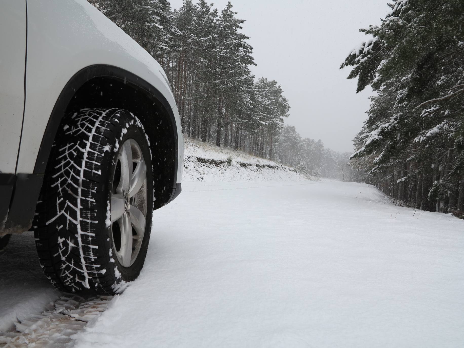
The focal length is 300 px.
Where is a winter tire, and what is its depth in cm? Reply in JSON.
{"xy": [96, 203], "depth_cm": 108.5}
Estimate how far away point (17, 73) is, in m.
0.902
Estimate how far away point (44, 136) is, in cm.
98.8
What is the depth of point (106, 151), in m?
1.129
